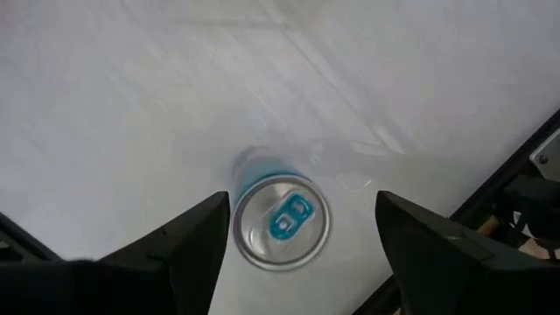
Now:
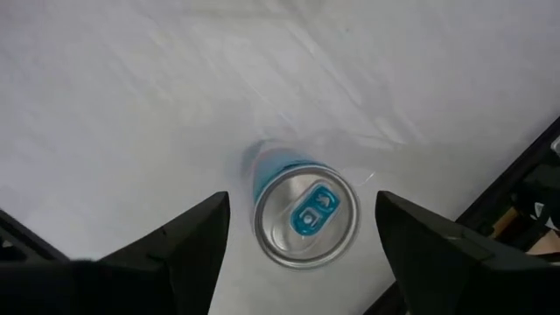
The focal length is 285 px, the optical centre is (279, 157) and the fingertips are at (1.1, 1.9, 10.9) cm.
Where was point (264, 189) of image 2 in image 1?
[242, 196]
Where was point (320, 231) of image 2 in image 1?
[294, 236]
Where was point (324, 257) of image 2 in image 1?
[297, 261]
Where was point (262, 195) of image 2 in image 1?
[239, 202]
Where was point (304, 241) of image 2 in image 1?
[279, 246]
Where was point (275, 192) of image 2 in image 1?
[253, 199]
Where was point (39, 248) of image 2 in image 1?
[34, 249]
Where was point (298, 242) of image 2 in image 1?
[274, 247]
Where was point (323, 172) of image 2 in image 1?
[298, 182]
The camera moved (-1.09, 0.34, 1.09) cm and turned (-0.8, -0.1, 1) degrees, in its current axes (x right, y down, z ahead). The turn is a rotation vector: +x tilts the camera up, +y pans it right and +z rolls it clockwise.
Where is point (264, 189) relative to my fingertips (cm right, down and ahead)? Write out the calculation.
Same point in image 1: (242, 196)
Lens distortion: small
With the camera's turn undone = (242, 196) rotated by (0.8, 0.1, -1) degrees = (243, 193)
Shift in x = 243 − 264 = -21 px
Pixels from centre = 243 − 279 = -36 px
Depth = (focal length × move right − pixels from centre × move ahead) / shift = (285 × (-1.09) − (-36) × 1.09) / (-21) = (-310.65 − (-39.24)) / (-21) = -271.41 / (-21) = 12.9 cm
Right of the camera = (x − centre x) × depth / focal length = (264 − 279) × 12.9 / 285 = -0.7 cm
Down from the camera = (y − centre y) × depth / focal length = (189 − 157) × 12.9 / 285 = 1.4 cm
From the fingertips = (right, down, depth) − fingertips = (-0.7, 1.4, 12.9) − (1.1, 1.9, 10.9) = (-1.8, -0.5, 2.0) cm
Is that point where the fingertips would close? no
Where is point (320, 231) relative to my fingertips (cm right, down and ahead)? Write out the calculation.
Same point in image 1: (294, 236)
Lens distortion: small
With the camera's turn undone = (294, 236) rotated by (0.8, 0.1, -1) degrees = (296, 231)
Shift in x = 296 − 320 = -24 px
Pixels from centre = 296 − 279 = 17 px
Depth = (focal length × move right − pixels from centre × move ahead) / shift = (285 × (-1.09) − 17 × 1.09) / (-24) = (-310.65 − 18.53) / (-24) = -329.18 / (-24) = 13.7 cm
Right of the camera = (x − centre x) × depth / focal length = (320 − 279) × 13.7 / 285 = 2.0 cm
Down from the camera = (y − centre y) × depth / focal length = (231 − 157) × 13.7 / 285 = 3.6 cm
From the fingertips = (right, down, depth) − fingertips = (2.0, 3.6, 13.7) − (1.1, 1.9, 10.9) = (0.9, 1.7, 2.8) cm
Is that point where the fingertips would close? no
